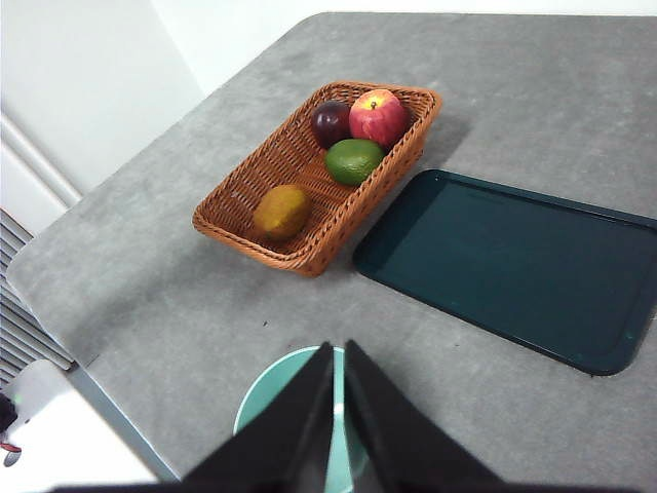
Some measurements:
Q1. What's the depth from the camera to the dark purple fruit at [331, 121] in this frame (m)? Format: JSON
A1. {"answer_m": 0.573}

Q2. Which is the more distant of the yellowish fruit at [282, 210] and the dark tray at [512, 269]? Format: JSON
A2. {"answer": "yellowish fruit"}

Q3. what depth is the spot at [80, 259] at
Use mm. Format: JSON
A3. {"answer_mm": 665}

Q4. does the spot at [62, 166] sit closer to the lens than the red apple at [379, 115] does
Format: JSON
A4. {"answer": false}

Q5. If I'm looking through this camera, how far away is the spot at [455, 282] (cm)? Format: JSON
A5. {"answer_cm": 44.0}

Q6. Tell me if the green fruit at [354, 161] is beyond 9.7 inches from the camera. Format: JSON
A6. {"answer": true}

